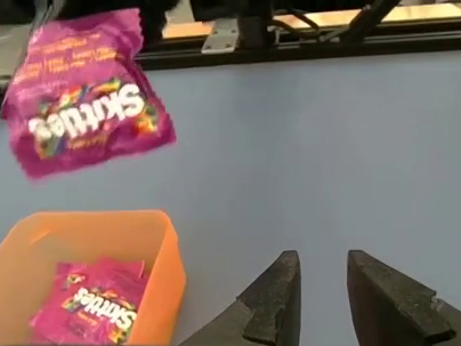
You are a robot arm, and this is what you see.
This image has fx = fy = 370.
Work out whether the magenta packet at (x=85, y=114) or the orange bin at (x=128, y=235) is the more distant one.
The orange bin
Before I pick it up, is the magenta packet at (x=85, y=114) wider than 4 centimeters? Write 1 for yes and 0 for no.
1
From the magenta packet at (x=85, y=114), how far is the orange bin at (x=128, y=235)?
Roughly 0.133 meters
